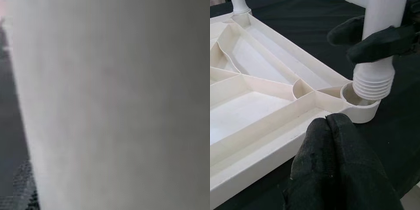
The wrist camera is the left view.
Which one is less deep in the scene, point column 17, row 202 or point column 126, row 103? point column 126, row 103
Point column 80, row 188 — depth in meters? 0.054m
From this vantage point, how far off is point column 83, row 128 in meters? 0.049m
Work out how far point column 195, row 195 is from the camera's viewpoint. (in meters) 0.049m
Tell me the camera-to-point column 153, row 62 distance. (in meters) 0.041m
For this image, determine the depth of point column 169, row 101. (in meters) 0.043m
